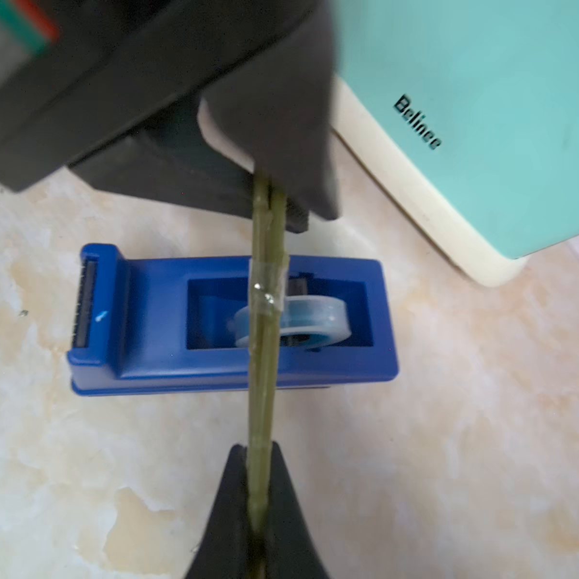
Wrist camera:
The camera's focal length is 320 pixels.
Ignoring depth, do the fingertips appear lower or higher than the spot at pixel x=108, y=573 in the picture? Higher
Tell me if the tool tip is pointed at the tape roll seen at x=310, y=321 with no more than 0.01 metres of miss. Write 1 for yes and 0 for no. 0
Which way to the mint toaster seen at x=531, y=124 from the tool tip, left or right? Right
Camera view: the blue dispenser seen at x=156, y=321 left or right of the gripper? Left
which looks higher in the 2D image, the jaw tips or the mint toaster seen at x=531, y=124 The mint toaster seen at x=531, y=124
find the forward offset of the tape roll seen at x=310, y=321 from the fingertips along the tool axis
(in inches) 2.0 inches
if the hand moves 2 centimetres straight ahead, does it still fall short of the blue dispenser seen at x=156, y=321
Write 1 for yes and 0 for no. 1
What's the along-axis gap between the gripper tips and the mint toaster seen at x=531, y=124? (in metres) 0.152 metres
